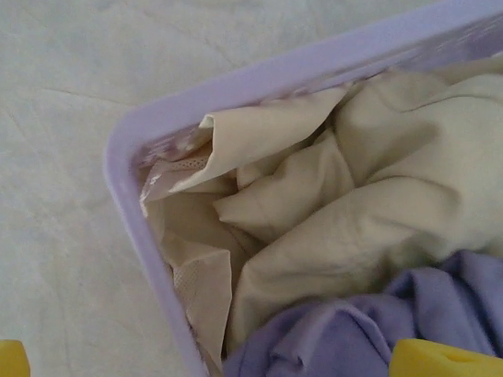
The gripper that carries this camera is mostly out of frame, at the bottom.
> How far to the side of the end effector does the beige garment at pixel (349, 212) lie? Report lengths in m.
right: 0.056
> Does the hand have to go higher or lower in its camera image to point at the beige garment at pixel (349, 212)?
up
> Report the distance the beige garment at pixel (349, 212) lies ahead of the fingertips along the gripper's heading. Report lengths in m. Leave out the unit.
0.060
